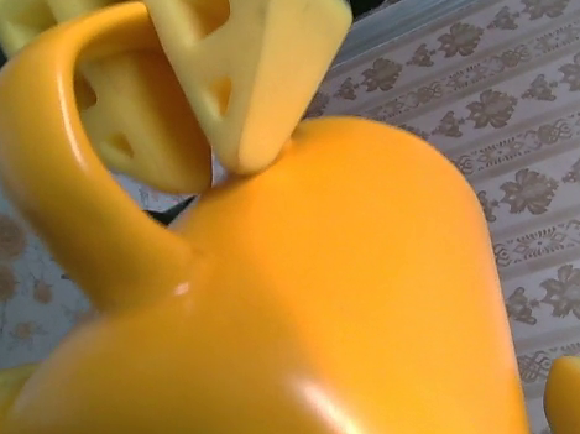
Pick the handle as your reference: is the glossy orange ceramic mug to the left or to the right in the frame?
Right

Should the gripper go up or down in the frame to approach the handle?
Up

